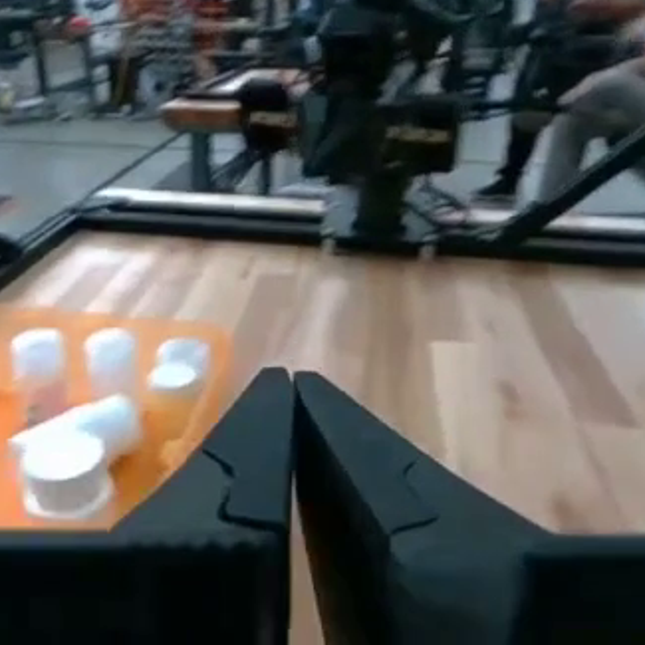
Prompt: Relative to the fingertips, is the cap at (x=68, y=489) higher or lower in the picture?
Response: In the picture, the cap at (x=68, y=489) appears lower than the fingertips.

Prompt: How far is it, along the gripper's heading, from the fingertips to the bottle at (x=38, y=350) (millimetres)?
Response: That'd be 278 millimetres.

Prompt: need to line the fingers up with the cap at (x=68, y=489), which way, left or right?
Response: Going by the photo, left.

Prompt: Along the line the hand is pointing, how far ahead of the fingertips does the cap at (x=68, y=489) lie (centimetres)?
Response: Around 14.4 centimetres to go.

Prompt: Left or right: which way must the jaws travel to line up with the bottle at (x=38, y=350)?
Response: The bottle at (x=38, y=350)? left.

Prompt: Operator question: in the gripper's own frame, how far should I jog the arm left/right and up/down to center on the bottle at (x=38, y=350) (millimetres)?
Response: You'd move 139 millimetres to the left and 120 millimetres down.

